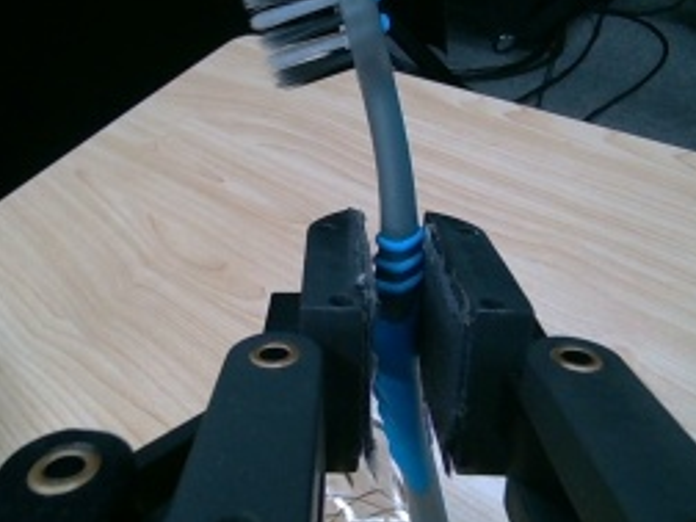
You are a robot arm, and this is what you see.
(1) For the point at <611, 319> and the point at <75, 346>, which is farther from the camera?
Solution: Looks like the point at <75, 346>.
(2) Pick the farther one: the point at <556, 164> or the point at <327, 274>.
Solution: the point at <556, 164>
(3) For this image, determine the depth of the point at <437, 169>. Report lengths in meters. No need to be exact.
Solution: Somewhere near 0.42 m.
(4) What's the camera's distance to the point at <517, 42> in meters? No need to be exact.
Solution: Looks like 1.54 m.
